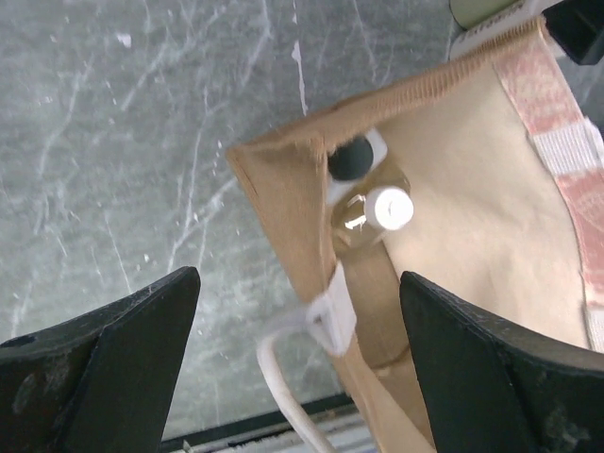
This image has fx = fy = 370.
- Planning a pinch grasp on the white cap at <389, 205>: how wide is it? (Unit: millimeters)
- Somewhere near 34 mm.
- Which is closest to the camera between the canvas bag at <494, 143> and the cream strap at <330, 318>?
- It looks like the cream strap is nearer.
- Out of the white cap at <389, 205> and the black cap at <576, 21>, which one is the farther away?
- The black cap sits farther back.
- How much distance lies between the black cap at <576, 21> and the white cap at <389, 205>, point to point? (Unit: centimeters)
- Estimated: 23.2 cm.
